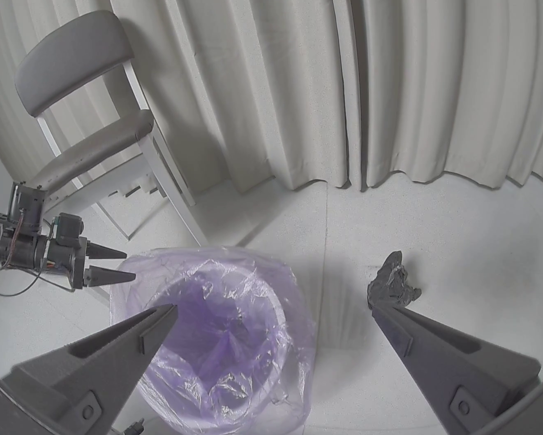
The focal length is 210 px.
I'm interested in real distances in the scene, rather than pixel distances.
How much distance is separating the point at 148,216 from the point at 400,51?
111.5cm

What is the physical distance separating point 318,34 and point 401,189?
550 millimetres

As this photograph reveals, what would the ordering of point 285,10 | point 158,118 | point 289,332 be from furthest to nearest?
1. point 158,118
2. point 285,10
3. point 289,332

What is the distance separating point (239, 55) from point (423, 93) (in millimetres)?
558

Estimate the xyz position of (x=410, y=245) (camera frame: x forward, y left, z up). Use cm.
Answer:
(51.7, -37.5, -8.1)

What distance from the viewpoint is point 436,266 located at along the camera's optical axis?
452mm

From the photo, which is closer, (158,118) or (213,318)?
(213,318)

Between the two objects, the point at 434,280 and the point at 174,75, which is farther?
the point at 174,75

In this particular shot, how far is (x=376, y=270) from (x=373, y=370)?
0.235 meters

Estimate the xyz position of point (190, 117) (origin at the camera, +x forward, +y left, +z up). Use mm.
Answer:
(708, 303, 365)

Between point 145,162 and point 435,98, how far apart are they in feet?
2.441

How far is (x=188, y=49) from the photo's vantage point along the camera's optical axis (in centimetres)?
47.5

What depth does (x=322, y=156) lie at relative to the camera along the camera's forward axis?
686 millimetres

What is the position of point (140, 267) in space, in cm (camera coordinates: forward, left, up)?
(30.7, 20.8, -8.3)

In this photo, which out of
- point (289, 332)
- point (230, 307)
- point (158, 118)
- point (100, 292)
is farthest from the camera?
point (158, 118)

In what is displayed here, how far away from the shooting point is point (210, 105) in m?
0.594

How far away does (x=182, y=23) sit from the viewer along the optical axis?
414mm

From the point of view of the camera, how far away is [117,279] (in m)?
0.268

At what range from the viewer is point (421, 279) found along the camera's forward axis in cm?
44.6

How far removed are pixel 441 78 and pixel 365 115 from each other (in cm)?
24.3

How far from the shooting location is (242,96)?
0.622 meters

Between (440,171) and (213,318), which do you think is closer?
(213,318)

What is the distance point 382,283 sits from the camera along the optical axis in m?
0.349
